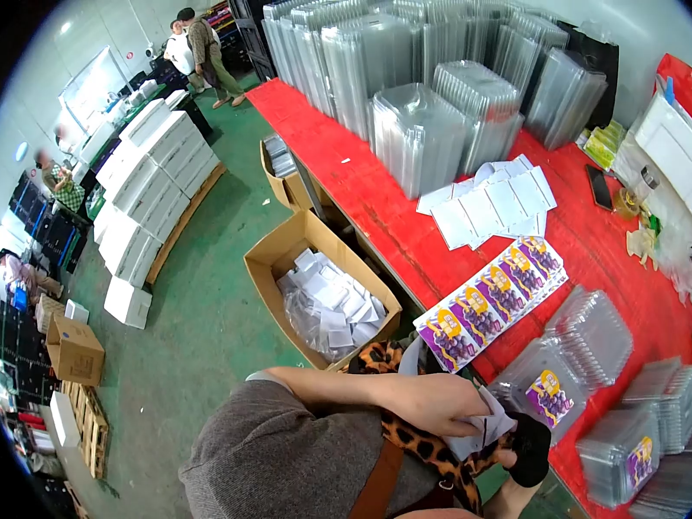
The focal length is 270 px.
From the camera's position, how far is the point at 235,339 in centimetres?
150.7

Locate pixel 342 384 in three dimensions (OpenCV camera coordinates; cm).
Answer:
(-0.6, 15.4, 30.2)

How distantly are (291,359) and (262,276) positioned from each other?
0.561 metres

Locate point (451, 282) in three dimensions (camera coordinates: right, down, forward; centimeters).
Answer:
(20.4, 4.5, 48.6)

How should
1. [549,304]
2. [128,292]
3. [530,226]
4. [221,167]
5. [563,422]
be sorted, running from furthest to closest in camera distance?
1. [221,167]
2. [128,292]
3. [530,226]
4. [549,304]
5. [563,422]

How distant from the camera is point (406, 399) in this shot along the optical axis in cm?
25.7

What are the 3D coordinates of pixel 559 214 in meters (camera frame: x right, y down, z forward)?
(0.537, -0.118, 0.503)

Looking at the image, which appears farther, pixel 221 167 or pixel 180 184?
pixel 221 167

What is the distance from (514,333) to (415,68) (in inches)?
26.96

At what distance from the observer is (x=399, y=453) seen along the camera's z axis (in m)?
0.211

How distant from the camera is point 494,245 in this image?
502mm

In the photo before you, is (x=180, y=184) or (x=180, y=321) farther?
(x=180, y=184)

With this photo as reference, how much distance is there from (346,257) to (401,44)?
0.890 metres

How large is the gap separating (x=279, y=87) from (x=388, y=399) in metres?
1.126

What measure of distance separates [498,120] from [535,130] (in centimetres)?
32.5

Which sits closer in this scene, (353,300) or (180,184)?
(353,300)

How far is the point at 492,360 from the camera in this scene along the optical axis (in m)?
0.407

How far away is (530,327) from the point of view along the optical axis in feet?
1.375

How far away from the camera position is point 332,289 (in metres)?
1.352

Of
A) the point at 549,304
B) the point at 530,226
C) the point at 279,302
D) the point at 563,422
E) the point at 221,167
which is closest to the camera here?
the point at 563,422

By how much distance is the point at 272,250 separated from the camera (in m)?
1.250

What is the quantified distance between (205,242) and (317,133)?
5.093ft

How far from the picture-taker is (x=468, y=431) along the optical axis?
0.247 meters
